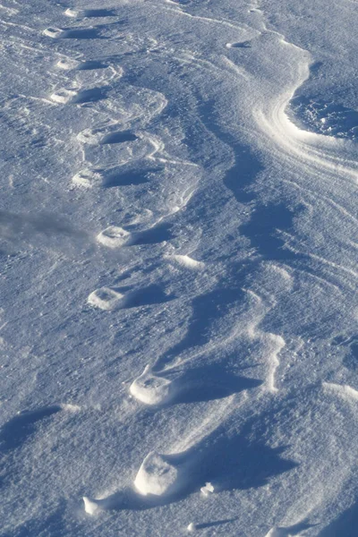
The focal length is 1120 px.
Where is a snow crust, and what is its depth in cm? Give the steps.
Position in the image: (156, 476)
Opposite edges: (149, 453), (162, 495)
Apparent size = √((162 − 149)² + (495 − 453)²) = 44 px
Physical size ≈ 9.0 cm
Distance from the camera = focal length × physical size / apparent size = 1120 × 9.0 / 44 = 229.1 cm
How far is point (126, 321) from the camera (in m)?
2.660
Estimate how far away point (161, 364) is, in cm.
254.3
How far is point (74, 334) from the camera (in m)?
2.633
